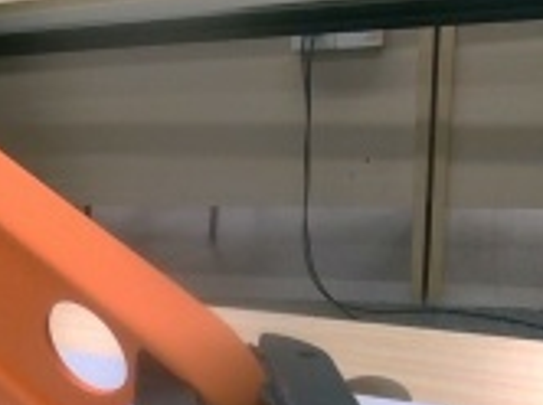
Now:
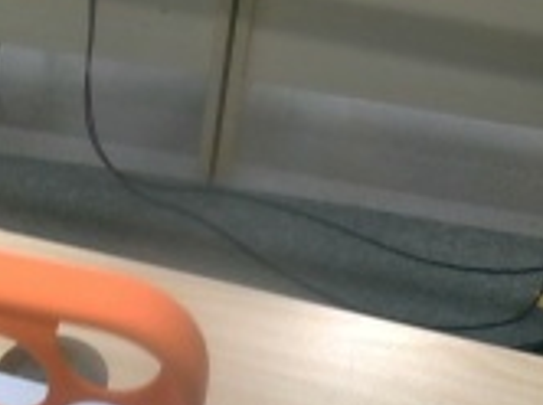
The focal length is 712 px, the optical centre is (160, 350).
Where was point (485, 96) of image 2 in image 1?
out of view
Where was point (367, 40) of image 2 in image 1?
out of view
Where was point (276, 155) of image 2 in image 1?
[486, 271]
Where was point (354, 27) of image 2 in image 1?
out of view
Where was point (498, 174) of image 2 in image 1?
out of view
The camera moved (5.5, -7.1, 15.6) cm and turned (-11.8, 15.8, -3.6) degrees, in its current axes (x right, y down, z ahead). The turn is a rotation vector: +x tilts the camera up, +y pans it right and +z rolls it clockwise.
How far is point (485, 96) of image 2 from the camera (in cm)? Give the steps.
Same point in image 1: out of view, so can't triangulate
Depth ≈ 125.5 cm
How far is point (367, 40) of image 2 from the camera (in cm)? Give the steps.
Same point in image 1: out of view, so can't triangulate
Depth ≈ 122.9 cm
